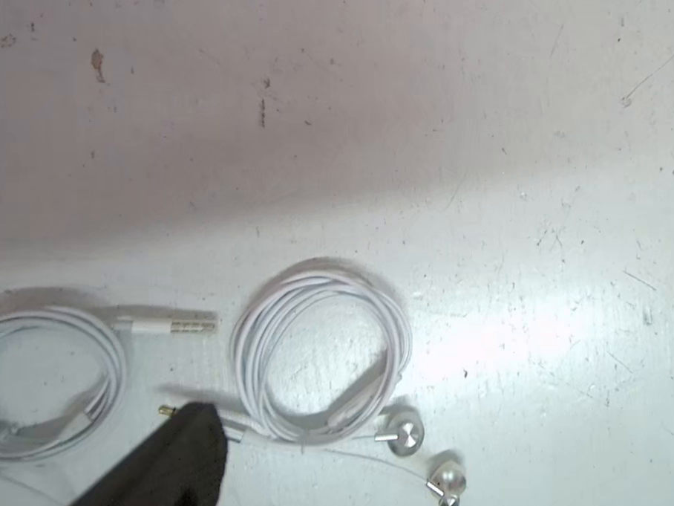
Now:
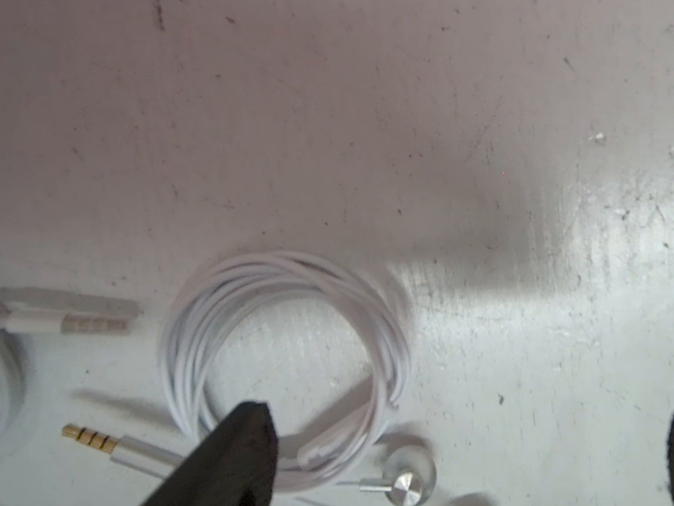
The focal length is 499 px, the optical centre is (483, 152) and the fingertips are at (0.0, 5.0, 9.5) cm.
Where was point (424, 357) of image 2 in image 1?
[416, 345]
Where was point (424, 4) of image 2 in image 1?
[423, 116]
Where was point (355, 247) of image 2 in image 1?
[374, 268]
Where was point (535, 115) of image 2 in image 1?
[486, 181]
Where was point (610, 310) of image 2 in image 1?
[533, 305]
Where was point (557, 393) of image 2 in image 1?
[501, 367]
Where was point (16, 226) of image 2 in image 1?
[140, 258]
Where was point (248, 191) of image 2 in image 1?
[306, 231]
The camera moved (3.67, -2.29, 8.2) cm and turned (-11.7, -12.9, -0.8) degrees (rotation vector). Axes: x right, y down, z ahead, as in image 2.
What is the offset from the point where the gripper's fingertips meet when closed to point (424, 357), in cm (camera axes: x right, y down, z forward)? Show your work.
Same point in image 1: (416, 345)
Lens distortion: small
Corrected for the turn = (416, 345) rotated by (11.7, 12.9, 0.8) degrees = (528, 234)
Shift in y = 234 - 357 = -123 px
Pixels from centre = 234 - 152 = 82 px
Depth = (focal length * move down - pixels from centre * move ahead) / shift = (499 * (-2.29) - 82 * 8.2) / (-123) = (-1142.71 - 672.4) / (-123) = -1815.11 / (-123) = 14.8 cm
Right of the camera ~ -1.8 cm
Down from the camera ~ 5.7 cm
Offset = (right, down, depth) - fingertips = (-1.8, 5.7, 14.8) - (0.0, 5.0, 9.5) = (-1.8, 0.7, 5.3) cm
Would closing now pinch that exact spot? no
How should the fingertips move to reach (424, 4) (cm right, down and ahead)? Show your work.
Same point in image 1: (423, 116)
Lens distortion: small
Corrected for the turn = (423, 116) rotated by (11.7, 12.9, 0.8) degrees = (537, 10)
Shift in x = 537 - 424 = 113 px
Pixels from centre = 537 - 483 = 54 px
Depth = (focal length * move right - pixels from centre * move ahead) / shift = (499 * 3.67 - 54 * 8.2) / 113 = (1831.33 - 442.8) / 113 = 1388.53 / 113 = 12.3 cm
Right of the camera ~ -1.5 cm
Down from the camera ~ -3.4 cm
Offset = (right, down, depth) - fingertips = (-1.5, -3.4, 12.3) - (0.0, 5.0, 9.5) = (-1.5, -8.4, 2.8) cm
Would closing now pinch that exact spot? no
